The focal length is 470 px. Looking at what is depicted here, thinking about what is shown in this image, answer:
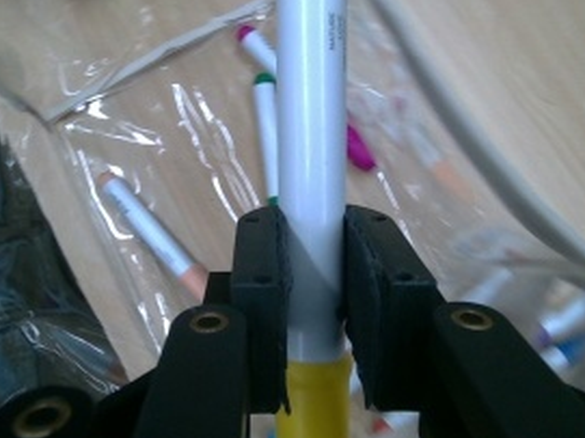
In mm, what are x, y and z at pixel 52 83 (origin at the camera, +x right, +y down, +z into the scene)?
(-174, -99, 330)

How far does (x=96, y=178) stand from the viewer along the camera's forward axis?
32.1 centimetres

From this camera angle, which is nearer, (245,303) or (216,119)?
(245,303)

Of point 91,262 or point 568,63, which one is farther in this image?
point 568,63

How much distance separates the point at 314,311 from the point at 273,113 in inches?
9.62

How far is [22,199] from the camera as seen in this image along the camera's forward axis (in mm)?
343

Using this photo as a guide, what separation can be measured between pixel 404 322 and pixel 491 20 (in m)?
0.345

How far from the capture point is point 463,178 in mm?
333

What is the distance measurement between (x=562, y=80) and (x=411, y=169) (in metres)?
0.132

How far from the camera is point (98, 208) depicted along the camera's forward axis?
318 mm

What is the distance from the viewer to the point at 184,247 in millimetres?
317

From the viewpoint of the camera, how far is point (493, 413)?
0.177ft

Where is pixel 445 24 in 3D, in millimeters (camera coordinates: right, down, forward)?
(113, -144, 349)

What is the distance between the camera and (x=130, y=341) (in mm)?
308

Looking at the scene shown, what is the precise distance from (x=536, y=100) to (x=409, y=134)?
0.319 ft

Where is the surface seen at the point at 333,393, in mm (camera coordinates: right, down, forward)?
(8, 36, 97)

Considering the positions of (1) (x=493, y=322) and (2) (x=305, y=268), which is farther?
(2) (x=305, y=268)

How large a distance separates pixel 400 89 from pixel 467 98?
4.9 cm

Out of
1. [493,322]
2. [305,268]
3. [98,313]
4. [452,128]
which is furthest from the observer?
[452,128]

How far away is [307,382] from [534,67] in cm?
33.7

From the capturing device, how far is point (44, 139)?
1.062ft

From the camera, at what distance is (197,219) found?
0.320m

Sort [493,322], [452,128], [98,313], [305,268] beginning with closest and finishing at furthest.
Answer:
[493,322] < [305,268] < [98,313] < [452,128]
